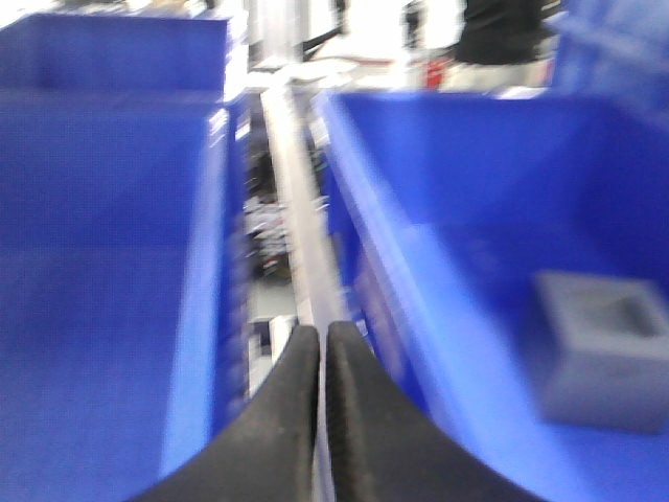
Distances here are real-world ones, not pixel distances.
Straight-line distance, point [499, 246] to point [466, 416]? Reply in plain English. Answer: In the real scene, point [499, 246] and point [466, 416] are separated by 42.9 centimeters, point to point.
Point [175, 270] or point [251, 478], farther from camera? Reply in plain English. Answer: Comparing point [251, 478] and point [175, 270], the more distant object is point [175, 270].
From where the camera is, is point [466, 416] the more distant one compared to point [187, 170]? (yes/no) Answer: No
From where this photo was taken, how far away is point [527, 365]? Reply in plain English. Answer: The range from the camera to point [527, 365] is 43.0 centimeters.
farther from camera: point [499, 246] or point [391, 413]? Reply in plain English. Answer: Measured from the camera, the farther of point [499, 246] and point [391, 413] is point [499, 246].
